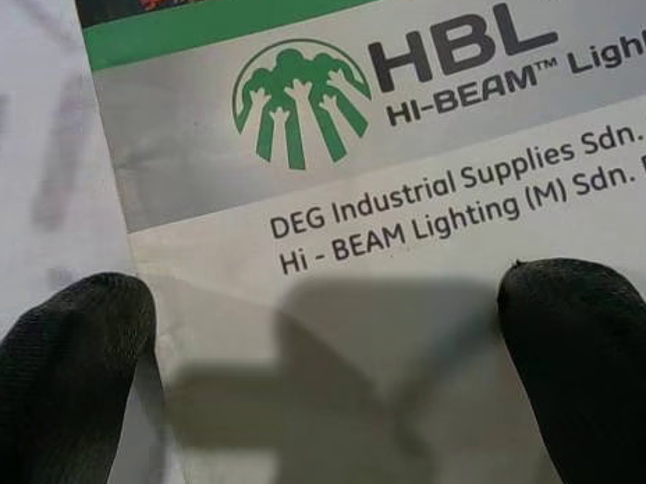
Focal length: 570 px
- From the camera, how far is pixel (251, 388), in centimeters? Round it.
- 10 cm.
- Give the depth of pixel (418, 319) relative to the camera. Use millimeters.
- 104 mm.
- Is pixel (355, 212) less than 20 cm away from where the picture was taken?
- Yep.
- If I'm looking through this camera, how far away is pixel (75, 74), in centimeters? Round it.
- 12 cm.
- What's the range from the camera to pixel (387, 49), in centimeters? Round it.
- 11 cm.
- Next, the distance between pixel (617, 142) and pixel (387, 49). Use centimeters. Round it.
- 5 cm.
